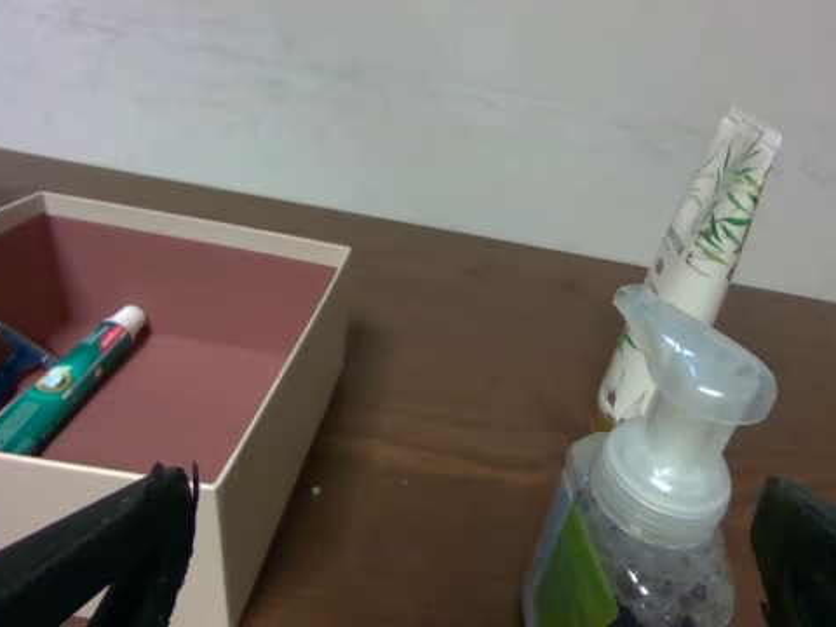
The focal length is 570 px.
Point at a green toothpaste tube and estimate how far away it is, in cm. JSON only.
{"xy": [33, 417], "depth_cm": 28.4}
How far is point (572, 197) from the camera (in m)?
0.590
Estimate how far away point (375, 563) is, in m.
0.266
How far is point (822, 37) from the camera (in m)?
0.504
